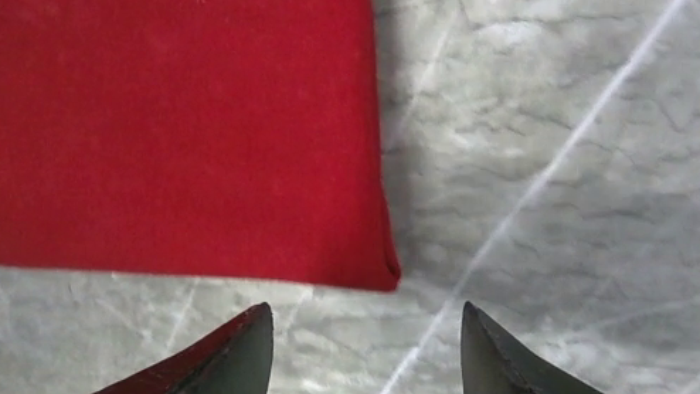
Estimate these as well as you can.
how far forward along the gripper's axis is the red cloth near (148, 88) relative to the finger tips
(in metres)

Approximately 0.053 metres.

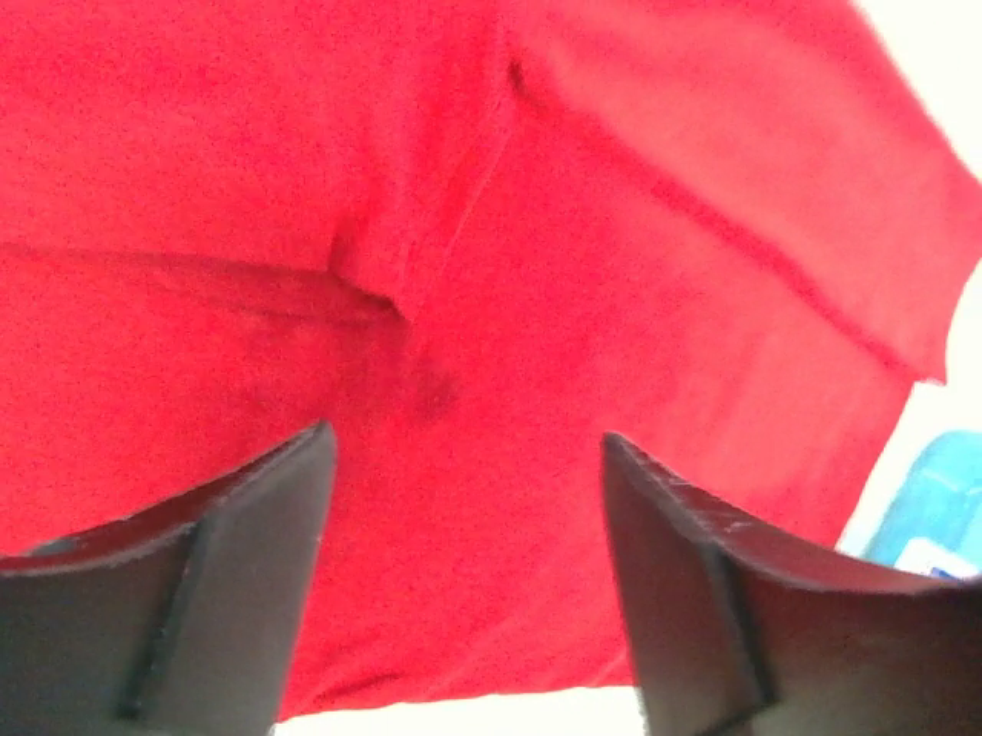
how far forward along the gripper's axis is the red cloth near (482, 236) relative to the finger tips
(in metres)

Approximately 0.095 metres.

